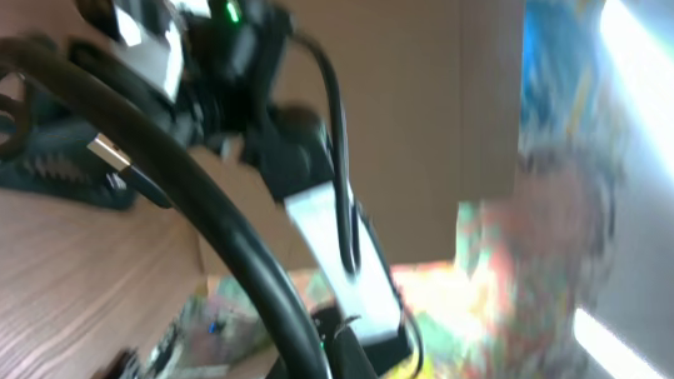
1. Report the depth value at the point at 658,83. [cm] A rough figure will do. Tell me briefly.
219 cm from the camera.
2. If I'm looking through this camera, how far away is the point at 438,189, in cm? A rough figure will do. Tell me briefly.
Approximately 97 cm.
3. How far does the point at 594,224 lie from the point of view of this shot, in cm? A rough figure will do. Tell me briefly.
243 cm or so.
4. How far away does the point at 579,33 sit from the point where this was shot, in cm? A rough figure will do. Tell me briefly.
I'd say 214 cm.
